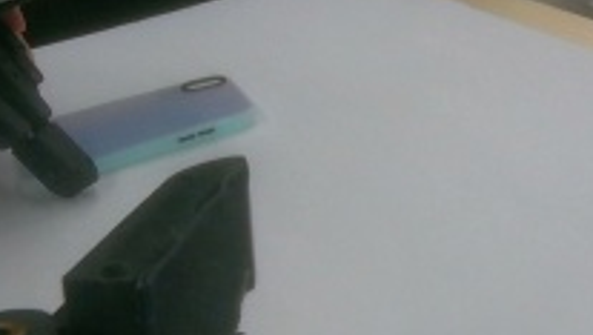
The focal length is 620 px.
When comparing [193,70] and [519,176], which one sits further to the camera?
[193,70]

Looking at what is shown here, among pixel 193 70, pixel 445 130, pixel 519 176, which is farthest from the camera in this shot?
pixel 193 70

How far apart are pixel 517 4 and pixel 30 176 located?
1.510 ft

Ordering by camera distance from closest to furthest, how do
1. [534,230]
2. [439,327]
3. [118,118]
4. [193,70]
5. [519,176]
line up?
[439,327], [534,230], [519,176], [118,118], [193,70]

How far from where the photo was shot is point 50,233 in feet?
1.18

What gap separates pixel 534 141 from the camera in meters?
0.37

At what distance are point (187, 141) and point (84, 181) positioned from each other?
69 mm

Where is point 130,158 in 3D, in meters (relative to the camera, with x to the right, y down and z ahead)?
(-0.100, -0.006, 0.412)

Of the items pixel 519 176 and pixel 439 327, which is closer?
pixel 439 327

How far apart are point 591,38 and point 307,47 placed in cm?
25.5

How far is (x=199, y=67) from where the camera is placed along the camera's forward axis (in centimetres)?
51.6

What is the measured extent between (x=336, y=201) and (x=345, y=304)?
7.9cm

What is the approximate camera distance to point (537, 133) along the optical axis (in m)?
0.38

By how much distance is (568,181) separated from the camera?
1.092ft

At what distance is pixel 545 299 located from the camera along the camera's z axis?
265 millimetres

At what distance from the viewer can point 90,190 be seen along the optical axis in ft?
1.27

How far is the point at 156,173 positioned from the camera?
39.6 cm

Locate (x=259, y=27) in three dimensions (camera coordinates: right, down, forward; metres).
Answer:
(-0.031, -0.126, 0.571)

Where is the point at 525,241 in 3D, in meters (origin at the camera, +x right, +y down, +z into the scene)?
(0.114, 0.038, 0.297)

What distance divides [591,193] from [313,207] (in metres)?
0.15

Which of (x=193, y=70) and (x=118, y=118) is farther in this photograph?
(x=193, y=70)

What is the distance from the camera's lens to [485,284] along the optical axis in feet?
0.92

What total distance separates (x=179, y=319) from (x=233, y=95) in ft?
1.29
